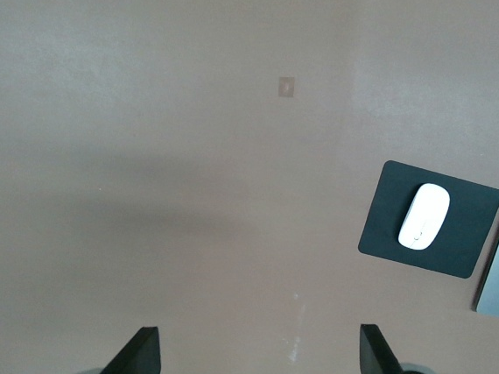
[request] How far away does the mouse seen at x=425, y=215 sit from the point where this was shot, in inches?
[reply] 21.3 in.
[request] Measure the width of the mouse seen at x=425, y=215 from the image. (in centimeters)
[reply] 6.0 cm.
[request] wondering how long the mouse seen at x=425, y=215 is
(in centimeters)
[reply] 11.1 cm.
